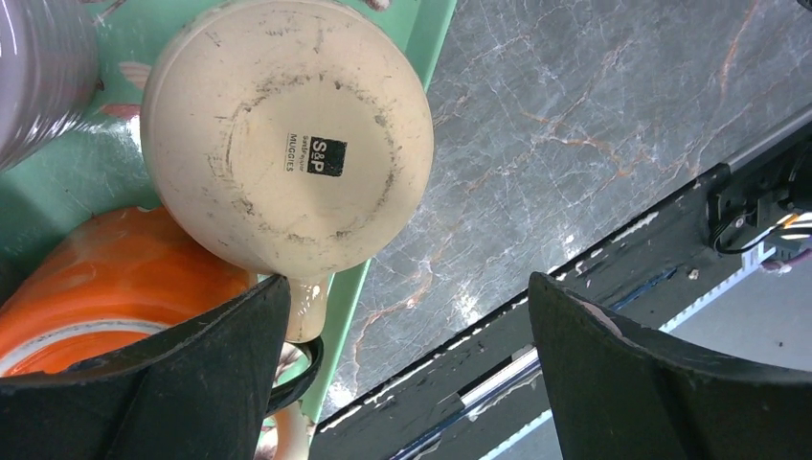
Q1. Would a gripper nudging the tray at <82, 177> straight to the image's vertical midline push it left or right?
A1. right

Q2. Suppose two grippers wait at opposite side edges of the image. Which one, left or right, has the longer reach to the tray at <82, 177>?
A2. right

